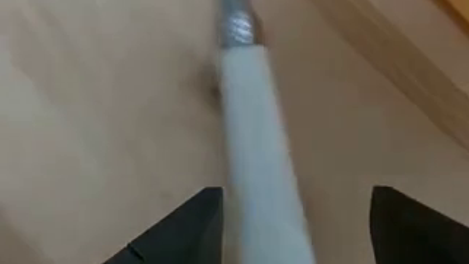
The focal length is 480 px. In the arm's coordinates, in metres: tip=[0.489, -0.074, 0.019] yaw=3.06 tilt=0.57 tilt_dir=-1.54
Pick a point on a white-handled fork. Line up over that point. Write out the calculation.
White-handled fork: at (261, 215)
Spot straight below the gripper: (308, 214)
Error right in the image ~ -0.011 m
Error up in the image ~ 0.000 m
Image right, in the arm's axes = (cos(yaw), sin(yaw)) = (cos(3.06), sin(3.06)) = (-0.997, 0.082)
Image up, in the arm's axes = (-sin(yaw), cos(yaw)) = (-0.082, -0.997)
Move = error right * image right + error up * image up = -0.011 * (-0.997, 0.082) + 0.000 * (-0.082, -0.997) = (0.011, -0.001) m
New position = tip + move = (0.489, -0.074) + (0.011, -0.001) = (0.500, -0.075) m
Distance to move = sqrt(0.011**2 + (-0.001)**2) = 0.011 m
Already lined up (within 0.02 m)? 0.011 < 0.02, so yes
